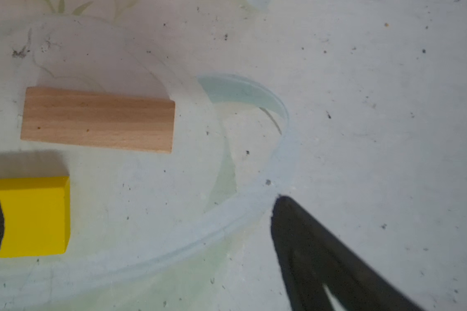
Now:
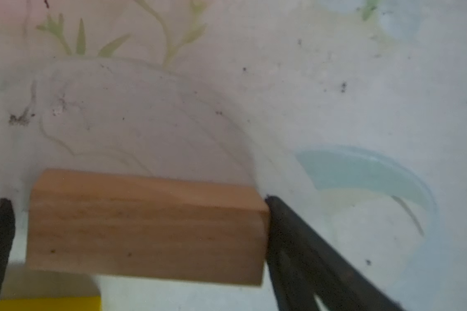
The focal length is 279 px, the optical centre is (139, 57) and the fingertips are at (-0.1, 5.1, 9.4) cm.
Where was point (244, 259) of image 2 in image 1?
[159, 133]
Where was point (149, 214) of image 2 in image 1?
[100, 104]
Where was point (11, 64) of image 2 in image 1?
[15, 18]
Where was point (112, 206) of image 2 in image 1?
[77, 98]
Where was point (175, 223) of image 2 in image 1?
[117, 110]
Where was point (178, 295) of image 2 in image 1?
[123, 175]
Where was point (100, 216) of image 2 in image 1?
[69, 105]
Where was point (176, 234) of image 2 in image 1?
[117, 117]
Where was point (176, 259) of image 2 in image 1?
[117, 133]
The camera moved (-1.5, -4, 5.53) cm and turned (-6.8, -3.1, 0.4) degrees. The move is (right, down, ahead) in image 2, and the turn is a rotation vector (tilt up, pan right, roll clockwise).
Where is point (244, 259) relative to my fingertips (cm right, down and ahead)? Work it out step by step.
Match in image 1: (159, 133)
Lens distortion: small
Without the rotation = (159, 133) rotated by (6.8, 3.1, -0.4) degrees = (174, 98)
Parallax in y = 98 - 259 = -161 px
Pixels from centre = 98 - 57 = 41 px
Depth = (focal length * move down - pixels from centre * move ahead) / parallax = (279 * (-4) - 41 * 5.53) / (-161) = (-1116 - 226.73) / (-161) = -1342.73 / (-161) = 8.3 cm
Right of the camera ≈ 3.2 cm
Down from the camera ≈ 5.6 cm
Offset = (right, down, depth) - fingertips = (3.2, 5.6, 8.3) - (-0.1, 5.1, 9.4) = (3.3, 0.5, -1.1) cm
Between the fingers? maybe
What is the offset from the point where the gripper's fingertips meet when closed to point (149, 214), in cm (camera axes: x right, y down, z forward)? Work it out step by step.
Match in image 1: (100, 104)
Lens distortion: small
Without the rotation = (100, 104) rotated by (6.8, 3.1, -0.4) degrees = (116, 70)
Parallax in y = 70 - 214 = -144 px
Pixels from centre = 70 - 57 = 13 px
Depth = (focal length * move down - pixels from centre * move ahead) / parallax = (279 * (-4) - 13 * 5.53) / (-144) = (-1116 - 71.89) / (-144) = -1187.89 / (-144) = 8.2 cm
Right of the camera ≈ 0.3 cm
Down from the camera ≈ 4.4 cm
Offset = (right, down, depth) - fingertips = (0.3, 4.4, 8.2) - (-0.1, 5.1, 9.4) = (0.4, -0.7, -1.2) cm
Between the fingers? maybe
